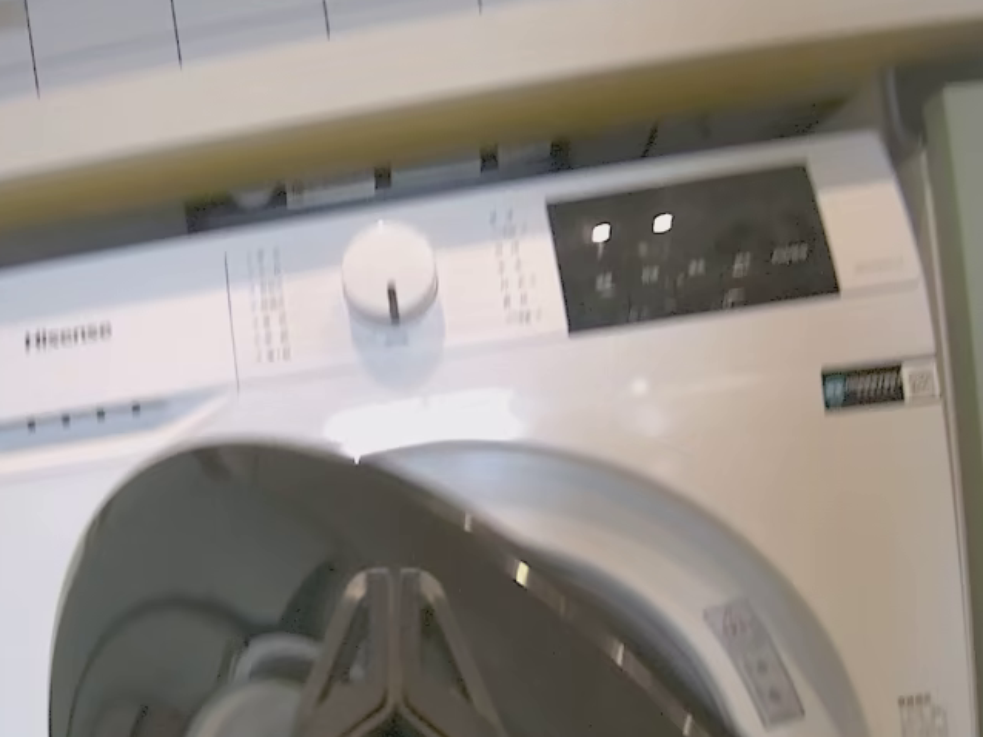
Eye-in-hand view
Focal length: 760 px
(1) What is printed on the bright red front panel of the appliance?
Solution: The front panel is white, not red, and it has a brand name and small labels printed on it.
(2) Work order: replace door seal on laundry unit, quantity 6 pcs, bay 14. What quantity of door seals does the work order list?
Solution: 6 pcs
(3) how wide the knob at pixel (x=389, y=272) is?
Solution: 52 mm
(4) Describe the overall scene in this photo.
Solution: A white front-loading appliance, which looks like a washing machine, sits beneath a light-coloured counter with pale tiles above it. Its control panel has a round dial and a dark display, and a robot gripper is in front of its round door area. The image is tilted and somewhat blurry.
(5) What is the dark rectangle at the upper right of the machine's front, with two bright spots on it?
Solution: A control display panel
